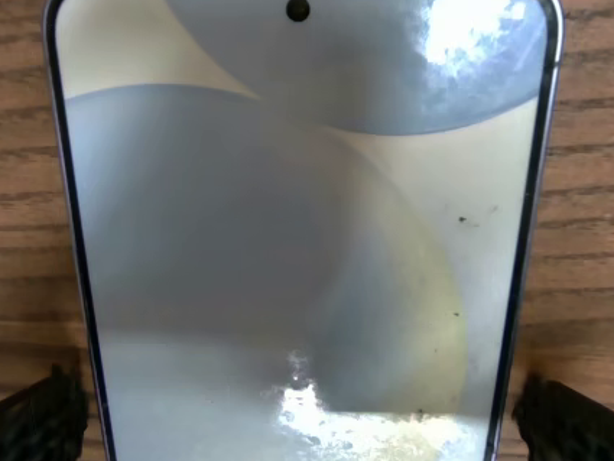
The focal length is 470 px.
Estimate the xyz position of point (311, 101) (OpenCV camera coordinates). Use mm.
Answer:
(1, -22, 79)

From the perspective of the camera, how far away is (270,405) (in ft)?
0.316

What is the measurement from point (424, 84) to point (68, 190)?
64mm

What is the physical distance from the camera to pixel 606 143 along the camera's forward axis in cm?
8.0

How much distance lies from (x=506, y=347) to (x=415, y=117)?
48mm

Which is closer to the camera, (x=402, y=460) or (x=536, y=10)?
(x=536, y=10)

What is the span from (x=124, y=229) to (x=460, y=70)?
0.211ft

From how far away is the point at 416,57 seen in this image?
0.247ft

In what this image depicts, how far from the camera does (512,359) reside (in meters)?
0.092

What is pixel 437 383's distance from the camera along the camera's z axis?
0.093 m

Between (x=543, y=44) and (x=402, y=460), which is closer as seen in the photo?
(x=543, y=44)

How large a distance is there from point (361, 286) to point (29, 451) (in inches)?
2.53

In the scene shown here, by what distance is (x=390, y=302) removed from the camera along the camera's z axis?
3.52 inches

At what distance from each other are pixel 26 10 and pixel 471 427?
111 mm

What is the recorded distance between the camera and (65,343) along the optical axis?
93 mm

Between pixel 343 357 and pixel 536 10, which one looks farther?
pixel 343 357

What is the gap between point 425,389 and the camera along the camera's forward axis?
0.094m

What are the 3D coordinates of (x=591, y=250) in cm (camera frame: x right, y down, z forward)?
(5.2, 0.4, 8.5)

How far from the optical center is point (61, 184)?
0.083 m

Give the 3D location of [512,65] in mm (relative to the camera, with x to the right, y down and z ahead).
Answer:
(33, -26, 74)
